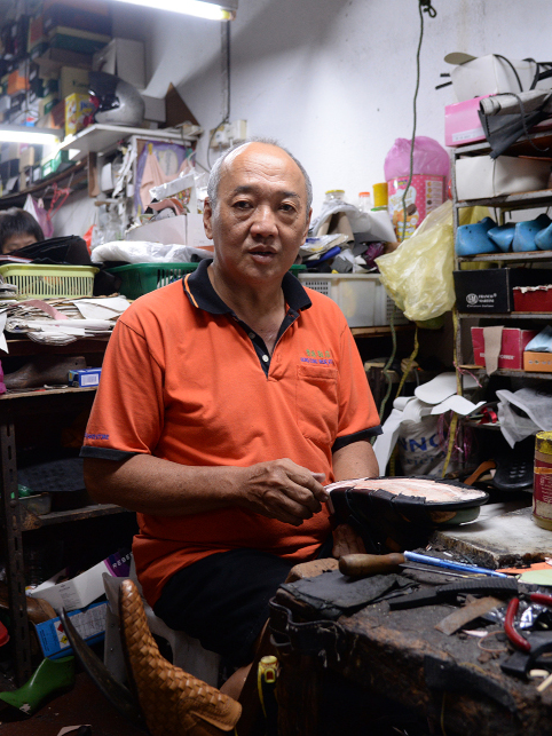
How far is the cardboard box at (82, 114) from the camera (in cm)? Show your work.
Edges: (73, 92), (73, 134)
Actual size ~ 34.7 cm
Apparent size = 134 - 92 = 42 px
Focal length ~ 680 px
Depth = focal length * actual size / apparent size = 680 * 34.7 / 42 = 561.8 cm
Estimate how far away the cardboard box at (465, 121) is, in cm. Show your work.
Edges: (465, 100), (465, 143)
Actual size ~ 17.9 cm
Apparent size = 143 - 100 = 43 px
Depth = focal length * actual size / apparent size = 680 * 17.9 / 43 = 283.1 cm
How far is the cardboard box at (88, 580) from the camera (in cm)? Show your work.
Edges: (32, 597), (130, 553)
Actual size ~ 41.4 cm
Apparent size = sqrt((130 - 32)**2 + (597 - 553)**2) = 107 px
Depth = focal length * actual size / apparent size = 680 * 41.4 / 107 = 263.1 cm
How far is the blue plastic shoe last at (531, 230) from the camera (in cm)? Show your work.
Edges: (541, 214), (523, 251)
Actual size ~ 16.6 cm
Apparent size = sqrt((541 - 523)**2 + (251 - 214)**2) = 41 px
Depth = focal length * actual size / apparent size = 680 * 16.6 / 41 = 275.3 cm
